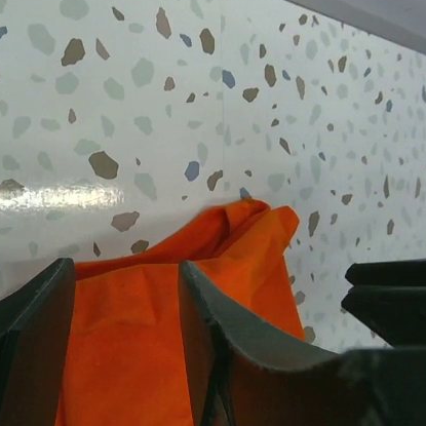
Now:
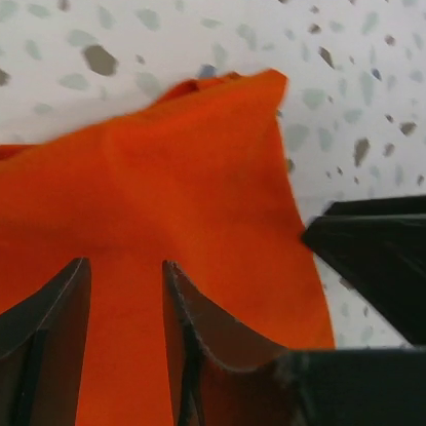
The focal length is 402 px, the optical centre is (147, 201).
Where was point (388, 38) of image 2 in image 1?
[329, 125]
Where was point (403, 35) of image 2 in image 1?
[340, 122]
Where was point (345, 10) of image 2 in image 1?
[297, 105]
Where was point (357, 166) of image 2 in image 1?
[311, 236]
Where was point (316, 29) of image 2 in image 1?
[276, 122]
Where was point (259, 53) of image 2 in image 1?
[233, 148]
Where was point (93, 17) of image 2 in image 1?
[98, 127]
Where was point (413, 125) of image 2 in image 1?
[350, 196]
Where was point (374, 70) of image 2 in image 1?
[320, 153]
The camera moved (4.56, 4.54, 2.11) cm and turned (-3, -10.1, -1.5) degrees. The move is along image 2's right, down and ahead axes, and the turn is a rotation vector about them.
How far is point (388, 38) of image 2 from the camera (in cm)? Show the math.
Match in image 1: (329, 125)
Lens distortion: small
Without the rotation = (329, 125) rotated by (3, 10.1, 1.5) degrees = (428, 100)
Shift in y = 100 - 38 = 62 px
Pixels from centre = 100 - 201 = -101 px
Depth = (focal length * move down - pixels from centre * move ahead) / shift = (402 * 4.54 - (-101) * 2.11) / 62 = (1825.08 - (-213.11)) / 62 = 2038.19 / 62 = 32.9 cm
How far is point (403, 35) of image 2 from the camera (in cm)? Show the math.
Match in image 1: (340, 122)
Lens distortion: too large to triangulate
Estimated depth ~ 32.7 cm
